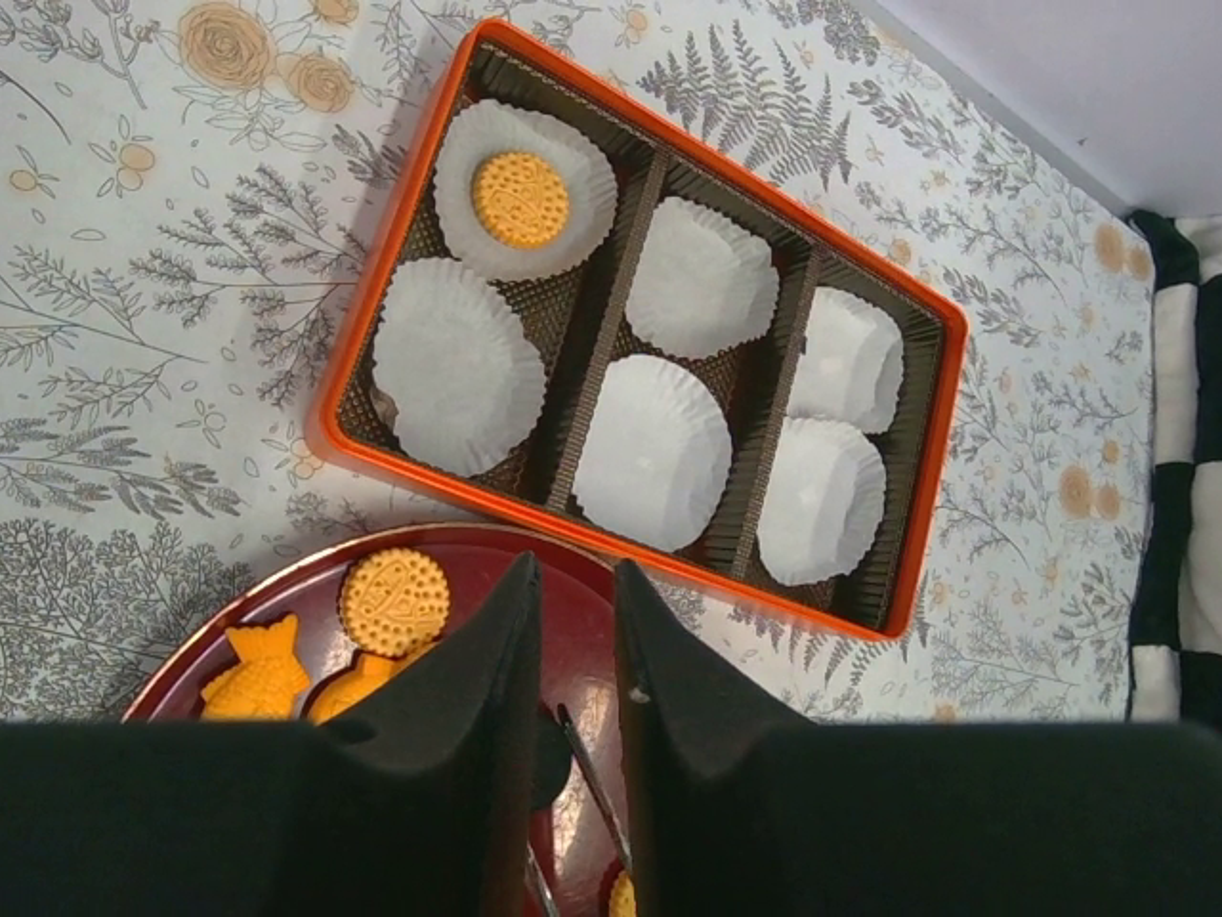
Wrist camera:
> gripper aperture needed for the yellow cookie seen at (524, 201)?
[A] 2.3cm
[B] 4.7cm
B
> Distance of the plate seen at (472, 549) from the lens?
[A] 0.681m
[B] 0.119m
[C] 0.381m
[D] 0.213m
C
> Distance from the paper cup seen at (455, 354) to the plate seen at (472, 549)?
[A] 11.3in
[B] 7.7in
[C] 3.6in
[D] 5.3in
C
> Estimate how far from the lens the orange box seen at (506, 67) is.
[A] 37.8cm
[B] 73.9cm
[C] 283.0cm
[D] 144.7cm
A
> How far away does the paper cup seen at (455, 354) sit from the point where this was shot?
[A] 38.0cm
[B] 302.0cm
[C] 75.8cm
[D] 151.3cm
A
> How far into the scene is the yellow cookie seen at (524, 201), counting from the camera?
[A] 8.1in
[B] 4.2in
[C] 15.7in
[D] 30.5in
C
